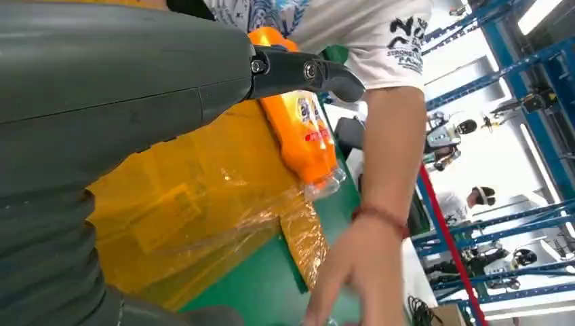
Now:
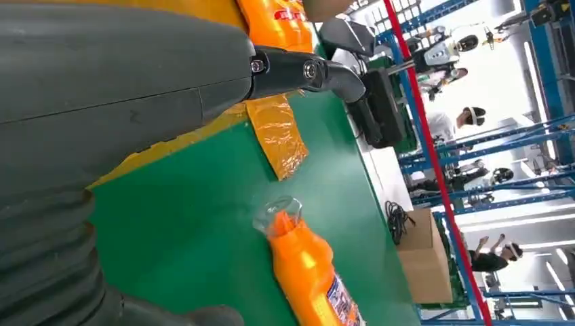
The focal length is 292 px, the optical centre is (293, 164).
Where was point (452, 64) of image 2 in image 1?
[455, 145]
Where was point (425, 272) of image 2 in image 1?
out of view
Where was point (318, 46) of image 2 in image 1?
[335, 147]
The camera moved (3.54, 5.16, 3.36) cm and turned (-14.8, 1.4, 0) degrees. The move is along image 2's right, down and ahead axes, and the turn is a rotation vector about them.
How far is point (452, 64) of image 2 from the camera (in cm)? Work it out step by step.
Match in image 1: (455, 145)
Lens distortion: small
Without the rotation = (455, 145) rotated by (14.8, -1.4, 0) degrees = (454, 67)
Disparity in y = 67 − 64 = 3 px, too small to triangulate
Depth by eye ≈ 395.3 cm
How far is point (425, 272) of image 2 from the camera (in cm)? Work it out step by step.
Match in image 1: out of view, so can't triangulate
Depth by eye ≈ 91.0 cm
